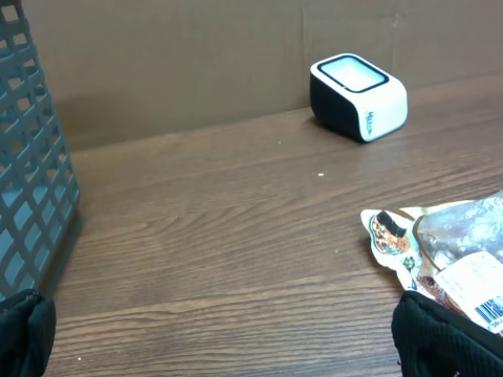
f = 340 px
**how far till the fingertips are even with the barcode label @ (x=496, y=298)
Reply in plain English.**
Along where the gripper points, the separation between its tips and the barcode label @ (x=496, y=298) is 9.3cm.

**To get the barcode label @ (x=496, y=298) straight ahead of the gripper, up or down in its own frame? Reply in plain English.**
For pointing at the barcode label @ (x=496, y=298), the required vertical shift in the gripper frame is down.

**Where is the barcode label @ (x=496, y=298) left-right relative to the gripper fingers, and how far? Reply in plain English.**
The lateral offset of the barcode label @ (x=496, y=298) from the gripper fingertips is 18.3cm to the right.

